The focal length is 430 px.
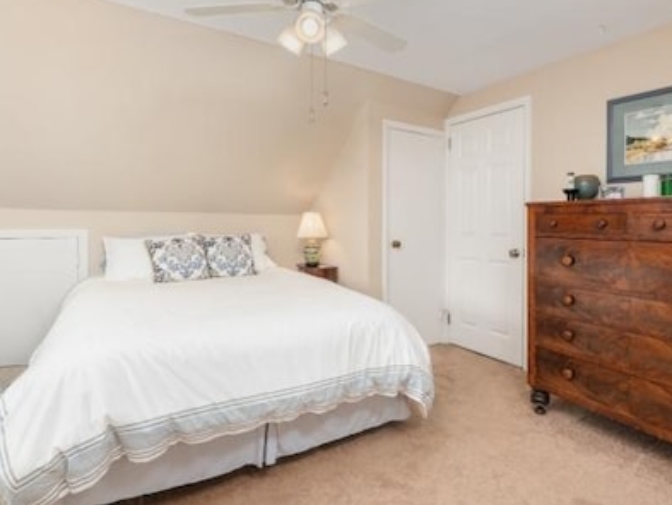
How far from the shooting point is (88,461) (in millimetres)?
1613

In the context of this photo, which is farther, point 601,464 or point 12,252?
point 12,252

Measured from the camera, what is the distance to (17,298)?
137 inches

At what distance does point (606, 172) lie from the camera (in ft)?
8.16

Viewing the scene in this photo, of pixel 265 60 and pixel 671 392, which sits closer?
pixel 671 392

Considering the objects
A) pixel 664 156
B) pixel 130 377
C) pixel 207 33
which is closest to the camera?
pixel 130 377

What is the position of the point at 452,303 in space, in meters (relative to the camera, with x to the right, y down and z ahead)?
(1.09, 0.46, 3.83)

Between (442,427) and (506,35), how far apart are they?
2348 mm

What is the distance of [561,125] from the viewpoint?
9.08 feet

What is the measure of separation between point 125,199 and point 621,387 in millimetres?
3637

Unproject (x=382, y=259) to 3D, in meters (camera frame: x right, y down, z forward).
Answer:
(0.42, 0.05, 3.62)

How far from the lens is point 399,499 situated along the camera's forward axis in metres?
1.78

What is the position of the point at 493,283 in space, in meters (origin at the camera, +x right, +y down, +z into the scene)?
(1.31, 0.25, 3.37)

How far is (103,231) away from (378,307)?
254 centimetres

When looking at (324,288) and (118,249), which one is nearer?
(324,288)

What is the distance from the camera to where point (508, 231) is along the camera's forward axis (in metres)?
3.19

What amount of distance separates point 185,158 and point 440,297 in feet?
7.97

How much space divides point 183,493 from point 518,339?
2.37 metres

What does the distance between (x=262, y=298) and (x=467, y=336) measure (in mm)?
2044

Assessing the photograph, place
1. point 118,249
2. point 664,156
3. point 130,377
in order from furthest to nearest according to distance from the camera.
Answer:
point 118,249 → point 664,156 → point 130,377

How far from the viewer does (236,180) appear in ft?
12.6

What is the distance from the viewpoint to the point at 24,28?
256 cm

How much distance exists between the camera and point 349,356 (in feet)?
6.72
